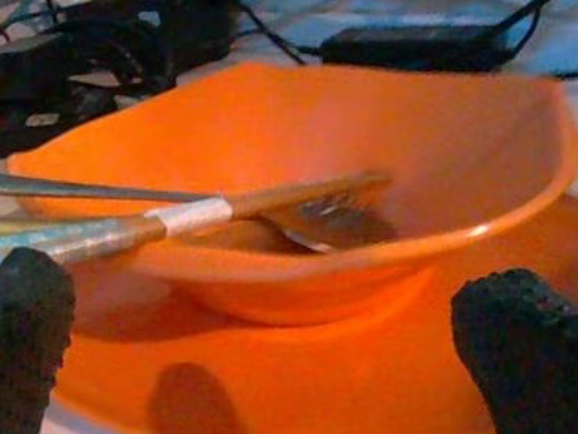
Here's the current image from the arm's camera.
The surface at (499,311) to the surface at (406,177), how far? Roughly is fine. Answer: 173 millimetres
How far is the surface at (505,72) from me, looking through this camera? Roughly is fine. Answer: 460 millimetres
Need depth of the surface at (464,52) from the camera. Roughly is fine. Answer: 445 millimetres
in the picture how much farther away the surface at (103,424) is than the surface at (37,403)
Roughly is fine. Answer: 90 millimetres
